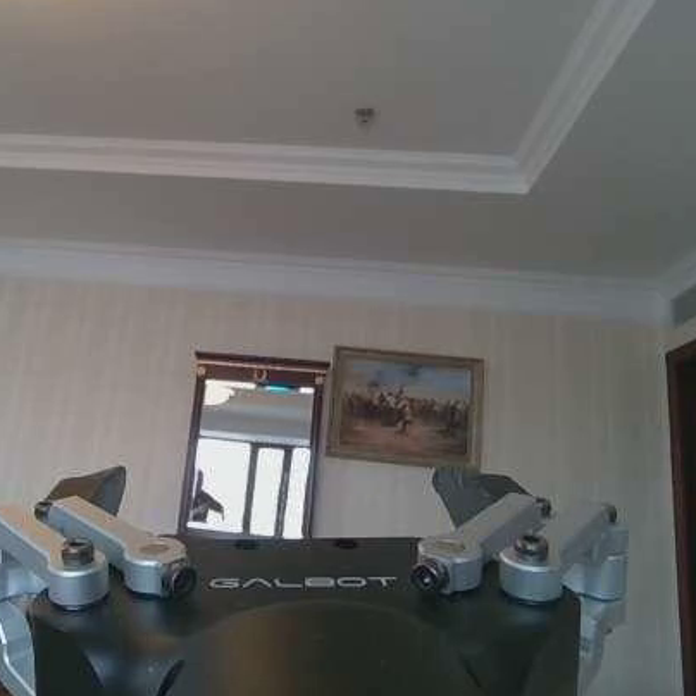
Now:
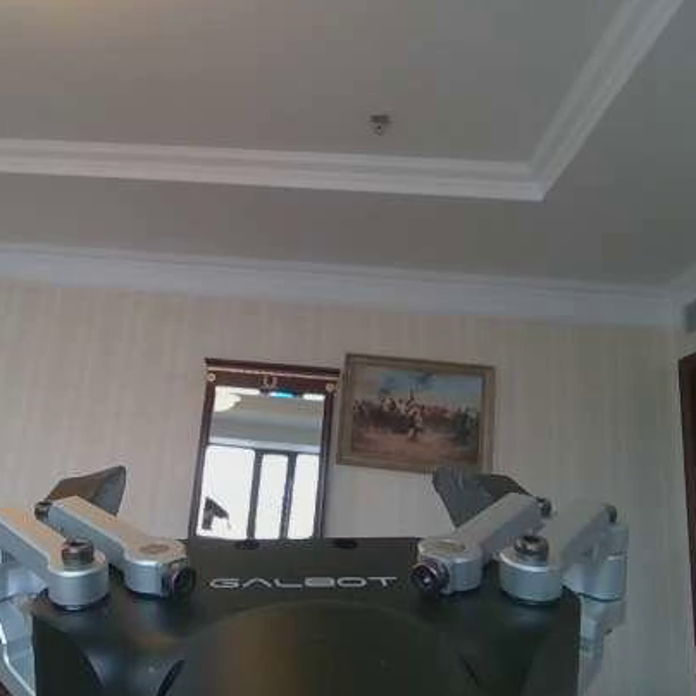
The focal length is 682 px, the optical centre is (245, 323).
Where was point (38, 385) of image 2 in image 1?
[30, 378]
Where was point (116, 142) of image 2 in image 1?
[104, 136]
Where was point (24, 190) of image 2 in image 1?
[14, 185]
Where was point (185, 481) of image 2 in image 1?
[176, 474]
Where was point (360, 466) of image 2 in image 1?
[349, 458]
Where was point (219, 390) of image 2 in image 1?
[210, 383]
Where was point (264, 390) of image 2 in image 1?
[258, 383]
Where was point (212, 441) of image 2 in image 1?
[203, 435]
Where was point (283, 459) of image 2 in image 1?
[278, 452]
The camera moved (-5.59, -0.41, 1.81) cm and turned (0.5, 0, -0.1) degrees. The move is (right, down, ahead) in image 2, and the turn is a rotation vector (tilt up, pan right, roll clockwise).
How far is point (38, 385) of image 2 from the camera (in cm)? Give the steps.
Same point in image 1: (30, 378)
Lens distortion: small
With the camera's turn undone = (30, 378) rotated by (-0.5, 0, 0.1) degrees = (30, 384)
Parallax in x = 30 - 38 = -8 px, too small to triangulate
Depth by eye ≈ 386.5 cm
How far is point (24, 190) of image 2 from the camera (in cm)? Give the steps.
Same point in image 1: (14, 185)
Lens distortion: small
With the camera's turn undone = (14, 185) rotated by (-0.5, 0, 0.1) degrees = (15, 191)
Parallax in x = 15 - 24 = -9 px, too small to triangulate
Depth by eye ≈ 330.9 cm
